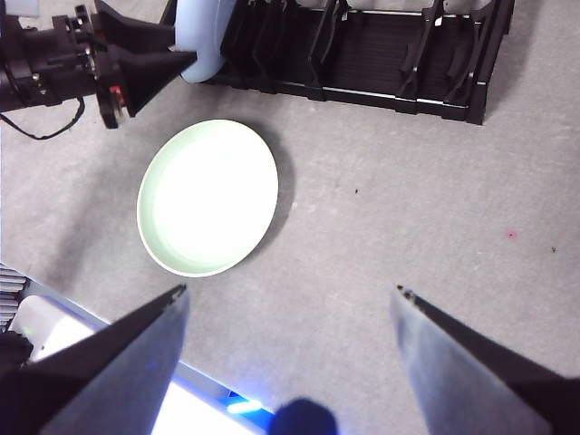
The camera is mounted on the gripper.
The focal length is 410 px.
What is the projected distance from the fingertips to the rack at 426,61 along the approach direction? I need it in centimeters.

Measured along the approach axis, the fingertips are short of the rack at 426,61 by 36.4 cm.

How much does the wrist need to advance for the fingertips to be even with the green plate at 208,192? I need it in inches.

Along where the gripper points, the separation between its tips and the green plate at 208,192 is 15.4 in.

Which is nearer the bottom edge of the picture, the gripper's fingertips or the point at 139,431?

The point at 139,431 is nearer the bottom of the picture than the gripper's fingertips.

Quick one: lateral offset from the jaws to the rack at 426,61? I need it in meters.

The side-to-side move that centers the gripper on the rack at 426,61 is 0.142 m right.

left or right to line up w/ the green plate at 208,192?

The side of the gripper that the green plate at 208,192 is on is the left.

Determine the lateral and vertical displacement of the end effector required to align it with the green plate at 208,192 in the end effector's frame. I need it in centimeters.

To line the gripper up with the green plate at 208,192 in its own frame, it should move 11.4 cm left and 9.1 cm down.

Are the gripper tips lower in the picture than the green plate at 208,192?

Yes.

